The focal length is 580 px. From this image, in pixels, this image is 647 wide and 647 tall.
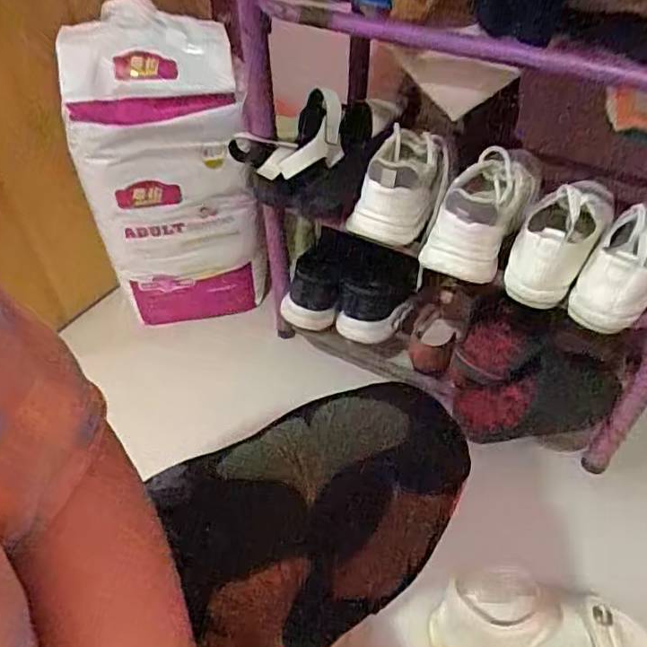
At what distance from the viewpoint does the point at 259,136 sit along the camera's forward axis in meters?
0.803

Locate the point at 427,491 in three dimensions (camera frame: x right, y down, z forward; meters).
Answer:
(0.069, 0.112, 0.387)

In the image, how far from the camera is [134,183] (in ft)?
2.847

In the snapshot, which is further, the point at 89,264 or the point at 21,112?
the point at 89,264

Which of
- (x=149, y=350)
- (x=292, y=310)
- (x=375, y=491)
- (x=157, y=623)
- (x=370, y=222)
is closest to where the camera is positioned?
(x=157, y=623)

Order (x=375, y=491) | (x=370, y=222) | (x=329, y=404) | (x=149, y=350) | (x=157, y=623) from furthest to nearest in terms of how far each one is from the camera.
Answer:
(x=149, y=350)
(x=370, y=222)
(x=329, y=404)
(x=375, y=491)
(x=157, y=623)

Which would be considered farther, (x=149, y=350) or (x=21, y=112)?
(x=149, y=350)

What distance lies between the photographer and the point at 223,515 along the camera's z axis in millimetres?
375

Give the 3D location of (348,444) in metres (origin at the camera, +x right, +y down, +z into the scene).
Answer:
(0.017, 0.081, 0.388)

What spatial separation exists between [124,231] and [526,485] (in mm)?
767

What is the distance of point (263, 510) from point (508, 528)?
678mm

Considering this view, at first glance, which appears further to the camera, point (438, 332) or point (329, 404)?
point (438, 332)

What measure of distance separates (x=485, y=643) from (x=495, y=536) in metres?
0.293

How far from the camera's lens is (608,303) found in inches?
23.58

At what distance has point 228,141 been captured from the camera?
2.676ft

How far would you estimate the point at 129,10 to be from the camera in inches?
31.42

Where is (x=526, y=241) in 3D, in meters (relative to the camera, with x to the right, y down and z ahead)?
(0.222, -0.089, 0.644)

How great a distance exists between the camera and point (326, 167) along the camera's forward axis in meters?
0.699

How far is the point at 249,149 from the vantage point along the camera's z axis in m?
0.825

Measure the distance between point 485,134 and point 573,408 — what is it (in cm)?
40.2

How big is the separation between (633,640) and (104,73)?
96.0 centimetres

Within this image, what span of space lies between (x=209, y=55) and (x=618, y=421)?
760 mm

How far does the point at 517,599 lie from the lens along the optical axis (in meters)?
0.695
